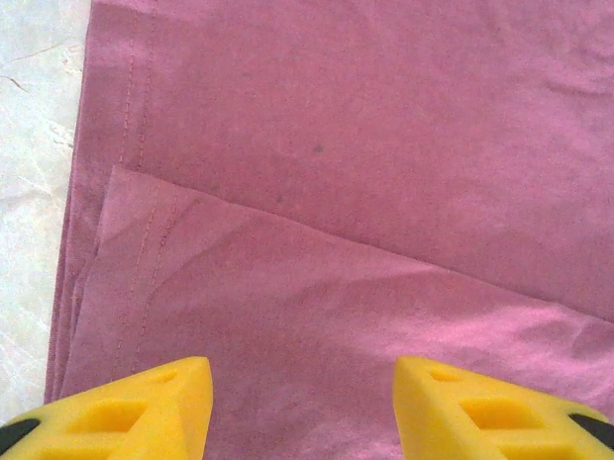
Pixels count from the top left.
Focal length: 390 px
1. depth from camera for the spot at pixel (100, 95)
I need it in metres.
0.134 m
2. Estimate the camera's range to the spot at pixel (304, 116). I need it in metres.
0.150 m
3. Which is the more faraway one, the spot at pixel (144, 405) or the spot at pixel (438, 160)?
the spot at pixel (438, 160)
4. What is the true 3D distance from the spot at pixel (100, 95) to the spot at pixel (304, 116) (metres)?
0.073 m
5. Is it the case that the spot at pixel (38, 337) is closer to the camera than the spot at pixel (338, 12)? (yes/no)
yes
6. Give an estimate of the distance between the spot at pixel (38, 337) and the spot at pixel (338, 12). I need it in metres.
0.163 m
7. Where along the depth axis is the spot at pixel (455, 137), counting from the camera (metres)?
0.164 m
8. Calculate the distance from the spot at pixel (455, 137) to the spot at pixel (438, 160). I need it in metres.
0.013 m
